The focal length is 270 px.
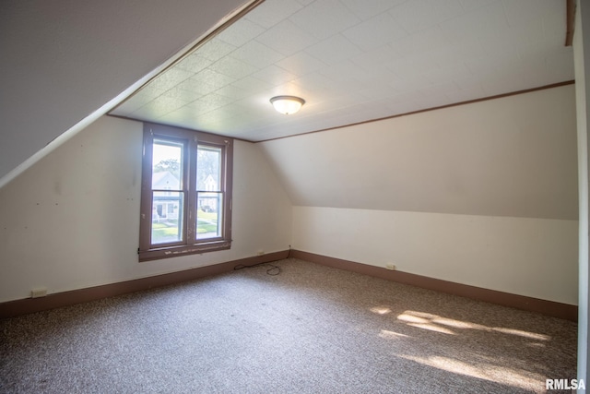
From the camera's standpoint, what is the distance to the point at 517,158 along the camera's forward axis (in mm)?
2920

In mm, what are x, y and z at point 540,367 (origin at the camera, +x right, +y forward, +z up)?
(1982, 2209, -1376)

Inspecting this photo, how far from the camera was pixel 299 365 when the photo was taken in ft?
7.20

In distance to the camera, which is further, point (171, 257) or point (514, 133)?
point (171, 257)

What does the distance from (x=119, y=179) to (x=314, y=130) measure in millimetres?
2730

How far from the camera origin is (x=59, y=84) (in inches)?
38.1

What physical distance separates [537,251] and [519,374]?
1.80 metres

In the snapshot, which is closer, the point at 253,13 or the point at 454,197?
the point at 253,13

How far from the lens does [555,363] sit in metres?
2.27

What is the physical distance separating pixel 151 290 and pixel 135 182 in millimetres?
1492

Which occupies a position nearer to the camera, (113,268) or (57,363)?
(57,363)

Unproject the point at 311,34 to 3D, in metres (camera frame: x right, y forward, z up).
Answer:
(0.10, 1.70, 1.01)

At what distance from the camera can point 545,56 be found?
1923mm

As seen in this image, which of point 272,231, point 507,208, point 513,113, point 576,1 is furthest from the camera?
point 272,231

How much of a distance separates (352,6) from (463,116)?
2.04 metres

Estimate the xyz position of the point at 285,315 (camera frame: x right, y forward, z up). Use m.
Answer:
(-0.11, 3.10, -1.34)

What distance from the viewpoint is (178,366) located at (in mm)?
2141

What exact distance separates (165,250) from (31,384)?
2146mm

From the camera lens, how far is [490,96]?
2605 mm

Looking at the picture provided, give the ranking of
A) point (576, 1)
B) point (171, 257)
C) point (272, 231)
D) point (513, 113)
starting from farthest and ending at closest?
point (272, 231), point (171, 257), point (513, 113), point (576, 1)

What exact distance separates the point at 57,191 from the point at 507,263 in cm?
552

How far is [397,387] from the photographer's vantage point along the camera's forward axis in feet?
6.45

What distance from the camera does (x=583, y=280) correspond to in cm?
137
